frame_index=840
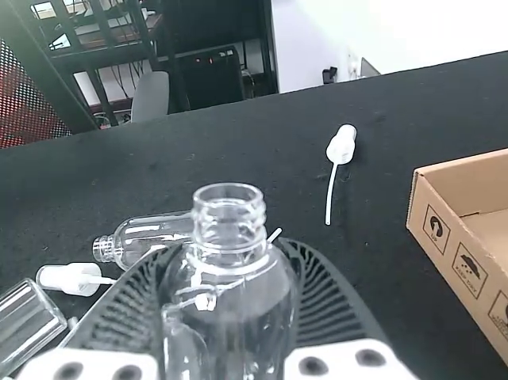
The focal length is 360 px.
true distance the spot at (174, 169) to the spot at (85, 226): 8.7cm.
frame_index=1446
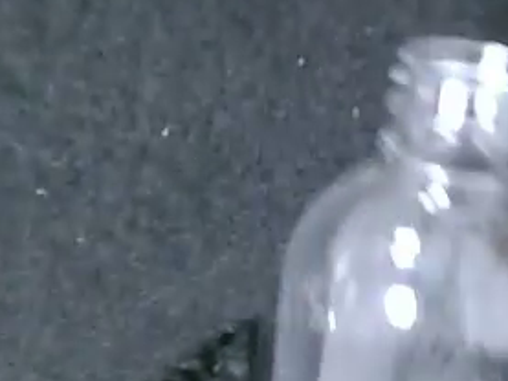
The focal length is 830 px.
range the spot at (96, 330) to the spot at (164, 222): 2.6cm.
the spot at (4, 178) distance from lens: 13.2cm.
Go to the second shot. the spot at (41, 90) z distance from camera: 12.4cm.
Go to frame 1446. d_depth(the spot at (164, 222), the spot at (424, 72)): 2.1cm.
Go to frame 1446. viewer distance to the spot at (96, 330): 14.4cm.
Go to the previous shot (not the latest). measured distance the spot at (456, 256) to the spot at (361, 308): 12.8cm.
